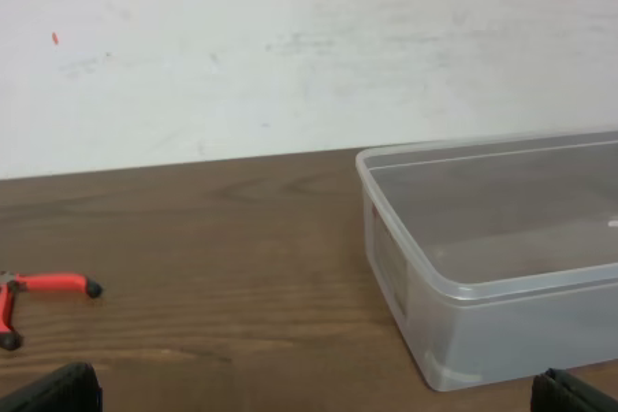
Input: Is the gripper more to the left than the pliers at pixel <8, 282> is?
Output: No
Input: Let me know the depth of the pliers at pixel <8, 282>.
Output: 0.379 metres
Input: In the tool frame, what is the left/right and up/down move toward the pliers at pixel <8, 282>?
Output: 0.266 metres to the left / 0.133 metres down
